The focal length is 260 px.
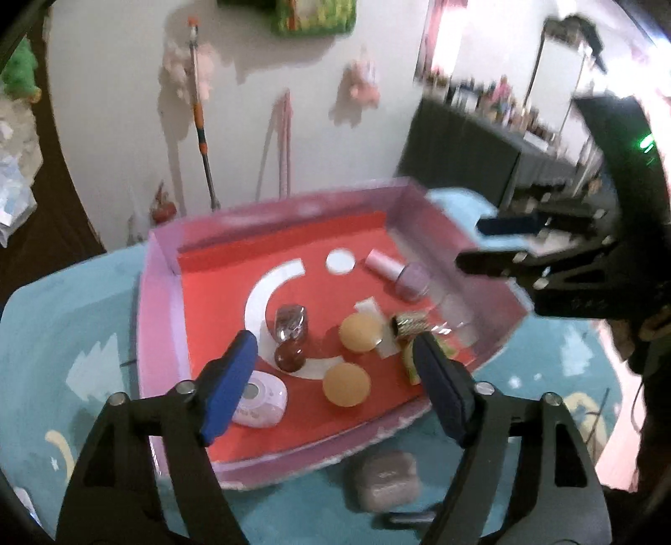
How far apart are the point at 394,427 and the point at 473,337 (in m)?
0.153

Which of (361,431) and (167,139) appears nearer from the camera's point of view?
(361,431)

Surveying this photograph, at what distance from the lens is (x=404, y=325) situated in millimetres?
225

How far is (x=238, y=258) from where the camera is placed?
0.274 m

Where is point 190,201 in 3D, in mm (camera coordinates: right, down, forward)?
(-693, -326, 1096)

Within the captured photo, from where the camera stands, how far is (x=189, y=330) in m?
0.219

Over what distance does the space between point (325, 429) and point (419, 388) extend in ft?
0.302

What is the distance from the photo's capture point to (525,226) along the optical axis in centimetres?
15.7

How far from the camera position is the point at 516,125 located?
1.157 meters

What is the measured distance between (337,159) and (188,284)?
48.20 inches

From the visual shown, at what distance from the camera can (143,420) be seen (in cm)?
5.4

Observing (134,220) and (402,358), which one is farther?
(134,220)

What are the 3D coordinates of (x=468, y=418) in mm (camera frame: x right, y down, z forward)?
(40, 44, 59)

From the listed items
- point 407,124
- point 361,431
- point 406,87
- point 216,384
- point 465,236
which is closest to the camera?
point 216,384

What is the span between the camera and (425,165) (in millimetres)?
1334

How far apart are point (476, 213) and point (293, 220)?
34.2cm

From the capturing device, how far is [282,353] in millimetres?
199

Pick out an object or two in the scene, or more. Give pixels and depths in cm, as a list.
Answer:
- grey case (386, 482): 13.9 cm
- gold studded cylinder (412, 325): 22.6 cm
- pink-capped nail polish bottle (400, 274): 27.3 cm
- red floor (217, 307): 24.0 cm
- brown ball cap (290, 356): 19.8 cm
